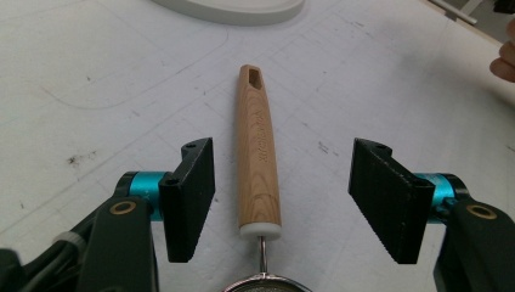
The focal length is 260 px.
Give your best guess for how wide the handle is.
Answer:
around 0.020 meters
